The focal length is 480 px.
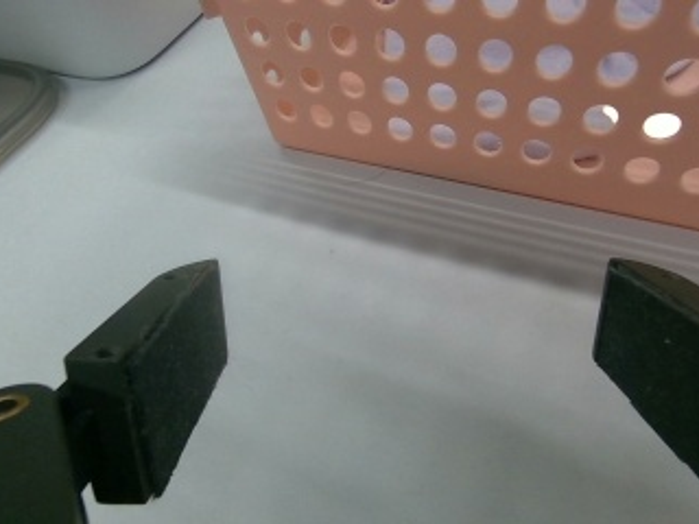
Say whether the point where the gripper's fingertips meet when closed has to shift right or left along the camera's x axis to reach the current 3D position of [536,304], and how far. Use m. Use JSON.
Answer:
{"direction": "right", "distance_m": 0.041}

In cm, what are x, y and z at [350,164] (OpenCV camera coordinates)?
(0.1, -3.8, 18.5)

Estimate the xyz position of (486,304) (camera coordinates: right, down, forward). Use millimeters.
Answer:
(41, 13, 141)

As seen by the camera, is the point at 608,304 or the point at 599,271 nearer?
the point at 608,304

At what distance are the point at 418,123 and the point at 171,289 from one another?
10.0 cm

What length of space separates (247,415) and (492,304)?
78mm

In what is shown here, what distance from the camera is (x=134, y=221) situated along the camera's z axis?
0.19m

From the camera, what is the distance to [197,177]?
7.72 inches

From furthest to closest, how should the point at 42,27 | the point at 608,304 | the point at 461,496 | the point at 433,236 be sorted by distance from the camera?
1. the point at 42,27
2. the point at 433,236
3. the point at 461,496
4. the point at 608,304

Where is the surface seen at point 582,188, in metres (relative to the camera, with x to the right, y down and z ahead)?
(0.073, -0.023, 0.145)

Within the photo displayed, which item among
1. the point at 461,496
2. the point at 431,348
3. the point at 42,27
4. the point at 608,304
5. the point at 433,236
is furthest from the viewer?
the point at 42,27

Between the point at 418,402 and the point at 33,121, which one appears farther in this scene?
the point at 33,121

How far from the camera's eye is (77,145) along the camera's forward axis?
223 millimetres

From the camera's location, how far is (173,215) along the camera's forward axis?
186mm

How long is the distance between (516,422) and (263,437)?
67mm

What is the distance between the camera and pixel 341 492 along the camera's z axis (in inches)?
4.64

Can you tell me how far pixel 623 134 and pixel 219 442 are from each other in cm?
13.8

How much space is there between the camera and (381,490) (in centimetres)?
11.6

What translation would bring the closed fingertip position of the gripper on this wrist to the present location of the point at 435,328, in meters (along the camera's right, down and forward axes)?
(0.011, 0.013, 0.027)

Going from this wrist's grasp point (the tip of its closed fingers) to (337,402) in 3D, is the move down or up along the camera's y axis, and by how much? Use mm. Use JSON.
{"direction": "down", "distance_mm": 32}

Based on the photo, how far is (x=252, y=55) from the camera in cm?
15.9

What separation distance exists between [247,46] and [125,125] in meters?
0.10

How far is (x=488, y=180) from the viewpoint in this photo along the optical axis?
0.16 metres

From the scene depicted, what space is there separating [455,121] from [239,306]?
90 mm

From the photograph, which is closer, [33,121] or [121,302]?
[121,302]

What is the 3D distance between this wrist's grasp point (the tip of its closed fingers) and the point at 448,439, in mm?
42

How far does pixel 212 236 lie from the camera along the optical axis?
0.576 ft
